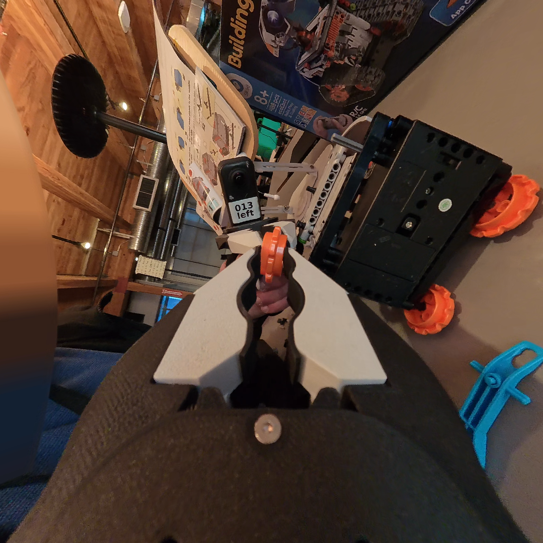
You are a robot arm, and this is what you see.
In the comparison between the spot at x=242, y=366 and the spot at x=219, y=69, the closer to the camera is the spot at x=242, y=366.
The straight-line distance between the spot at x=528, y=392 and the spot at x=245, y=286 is 164 mm.
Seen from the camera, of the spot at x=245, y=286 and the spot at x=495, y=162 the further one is the spot at x=495, y=162.
